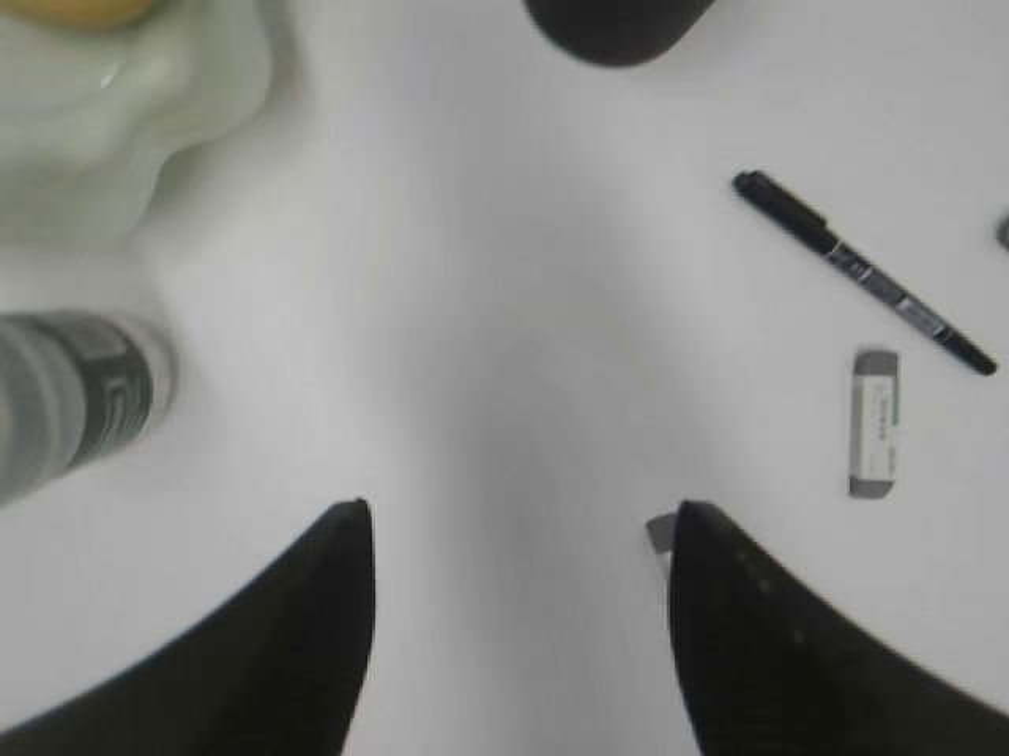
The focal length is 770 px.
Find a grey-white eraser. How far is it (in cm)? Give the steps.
Pixel: (877, 369)
Endpoints: (872, 498), (877, 350)
Size in pixels = √((877 - 872)² + (498 - 350)²) = 148 px
True size ≈ 6.4 cm
Distance = focal length × true size / size in pixels = 770 × 6.4 / 148 = 33.3 cm
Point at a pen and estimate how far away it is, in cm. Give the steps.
Pixel: (765, 196)
Endpoints: (740, 174), (995, 369)
Size in pixels = √((995 - 740)² + (369 - 174)²) = 321 px
True size ≈ 14.1 cm
Distance = focal length × true size / size in pixels = 770 × 14.1 / 321 = 33.8 cm
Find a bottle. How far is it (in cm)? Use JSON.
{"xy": [85, 378], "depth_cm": 23.5}
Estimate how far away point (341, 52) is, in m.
0.310
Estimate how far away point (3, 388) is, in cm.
19.9
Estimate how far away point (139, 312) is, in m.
0.309
